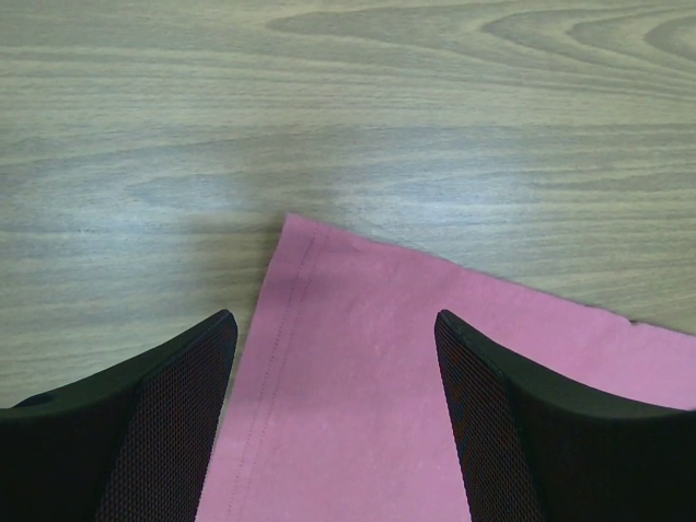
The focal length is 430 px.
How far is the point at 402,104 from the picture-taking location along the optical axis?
0.20m

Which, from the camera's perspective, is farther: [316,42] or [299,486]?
[299,486]

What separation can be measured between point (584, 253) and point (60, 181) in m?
0.25

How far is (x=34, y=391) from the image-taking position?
0.18 meters

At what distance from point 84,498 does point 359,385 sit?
6.15 inches

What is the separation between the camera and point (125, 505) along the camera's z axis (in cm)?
7.8

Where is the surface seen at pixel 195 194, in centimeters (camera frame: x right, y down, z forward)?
(-6.6, -2.9, 18.6)

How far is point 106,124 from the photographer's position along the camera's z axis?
0.17 metres

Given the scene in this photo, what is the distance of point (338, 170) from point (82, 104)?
108 mm

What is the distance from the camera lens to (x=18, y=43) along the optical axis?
0.17 meters

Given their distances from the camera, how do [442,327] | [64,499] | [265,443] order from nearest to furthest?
1. [64,499]
2. [442,327]
3. [265,443]

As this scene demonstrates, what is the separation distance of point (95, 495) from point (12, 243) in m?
0.15

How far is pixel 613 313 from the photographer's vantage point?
0.780 ft

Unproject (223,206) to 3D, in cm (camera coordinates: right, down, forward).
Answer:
(-5.5, -2.4, 18.9)

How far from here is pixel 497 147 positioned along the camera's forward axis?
21.0cm

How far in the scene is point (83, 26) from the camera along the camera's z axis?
16.8 cm

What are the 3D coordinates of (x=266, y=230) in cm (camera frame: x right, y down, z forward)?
(-3.7, -1.4, 19.4)

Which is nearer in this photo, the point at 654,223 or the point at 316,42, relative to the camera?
the point at 316,42

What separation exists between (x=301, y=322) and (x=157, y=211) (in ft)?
0.26

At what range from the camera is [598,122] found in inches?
8.59

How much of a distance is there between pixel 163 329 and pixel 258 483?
3.57 inches

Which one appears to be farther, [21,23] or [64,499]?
[21,23]

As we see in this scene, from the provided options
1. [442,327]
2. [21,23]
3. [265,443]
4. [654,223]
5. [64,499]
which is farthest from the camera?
[654,223]
